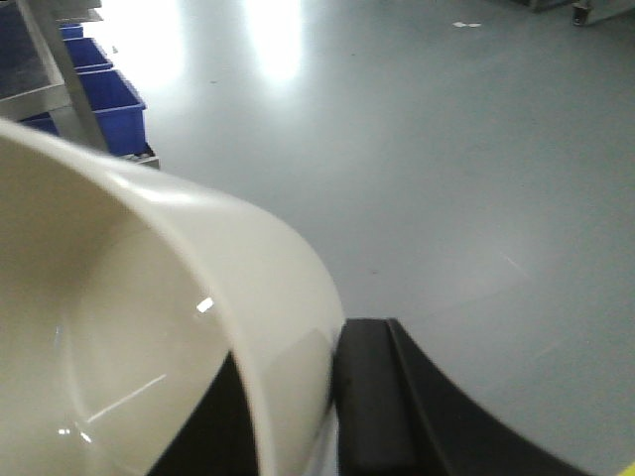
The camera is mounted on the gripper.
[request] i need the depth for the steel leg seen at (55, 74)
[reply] 34.4 in
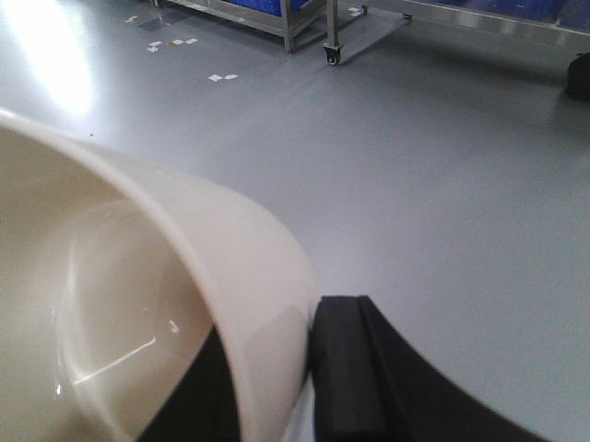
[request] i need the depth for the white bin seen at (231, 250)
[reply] 4.4 in
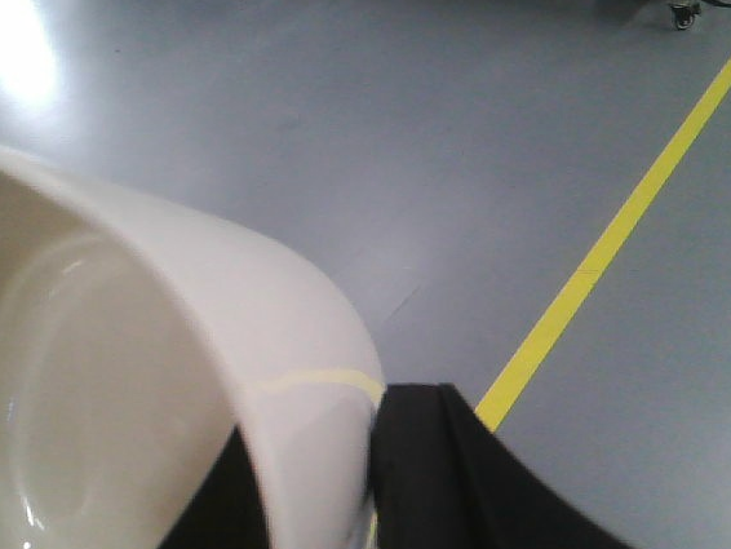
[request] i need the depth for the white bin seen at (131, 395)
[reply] 6.2 in
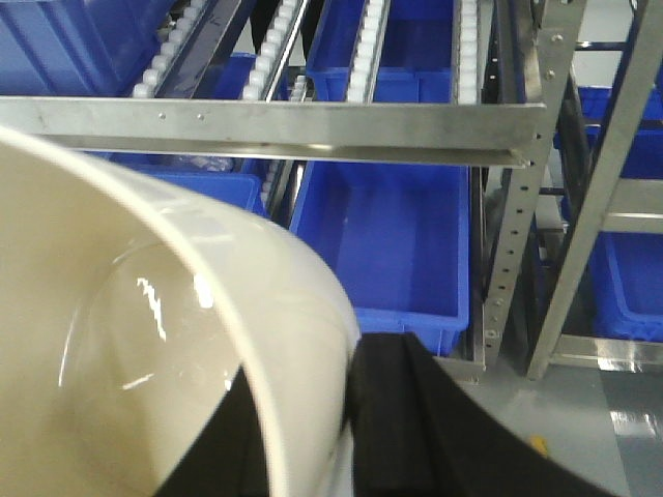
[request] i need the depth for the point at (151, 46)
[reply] 32.3 in
